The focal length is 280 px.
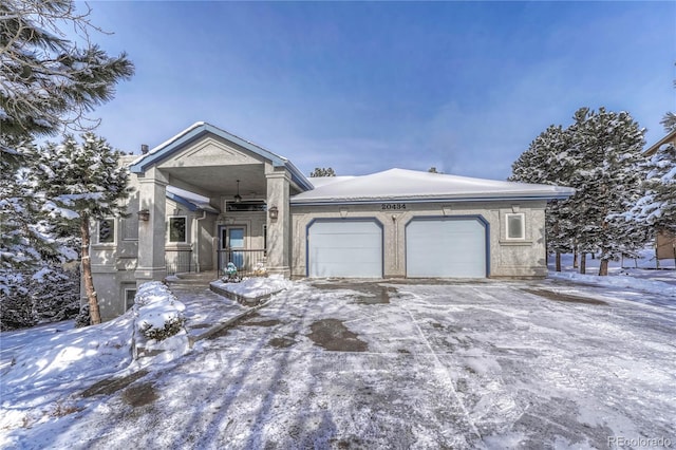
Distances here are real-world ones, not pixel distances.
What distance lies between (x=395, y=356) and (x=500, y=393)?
114 centimetres

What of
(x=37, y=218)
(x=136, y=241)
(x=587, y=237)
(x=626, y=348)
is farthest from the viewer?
(x=587, y=237)

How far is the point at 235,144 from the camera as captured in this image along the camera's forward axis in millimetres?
9156

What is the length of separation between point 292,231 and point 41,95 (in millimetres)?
7924

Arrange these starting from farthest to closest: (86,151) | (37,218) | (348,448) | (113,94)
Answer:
(86,151), (37,218), (113,94), (348,448)

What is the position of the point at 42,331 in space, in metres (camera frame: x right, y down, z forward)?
(-12.73, 4.58, 12.04)

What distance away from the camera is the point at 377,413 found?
89.1 inches

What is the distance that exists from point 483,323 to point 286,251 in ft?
21.3

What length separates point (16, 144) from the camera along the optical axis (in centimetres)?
611

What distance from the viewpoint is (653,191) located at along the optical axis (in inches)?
280

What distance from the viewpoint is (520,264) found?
32.6 ft

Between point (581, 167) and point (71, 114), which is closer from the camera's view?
point (71, 114)

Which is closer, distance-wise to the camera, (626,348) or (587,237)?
(626,348)

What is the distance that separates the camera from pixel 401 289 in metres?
7.89

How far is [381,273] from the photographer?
34.9 feet

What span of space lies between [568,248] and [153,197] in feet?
68.6

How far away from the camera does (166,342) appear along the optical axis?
11.4 ft

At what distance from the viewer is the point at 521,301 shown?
249 inches

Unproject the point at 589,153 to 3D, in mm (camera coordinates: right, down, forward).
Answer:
(13564, -3839, 15039)

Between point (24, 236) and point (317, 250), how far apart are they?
25.6 feet

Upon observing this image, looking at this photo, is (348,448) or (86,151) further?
(86,151)

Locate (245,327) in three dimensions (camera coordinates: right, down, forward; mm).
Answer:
(-1490, 1661, 4504)

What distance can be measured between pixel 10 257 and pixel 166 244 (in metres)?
6.57
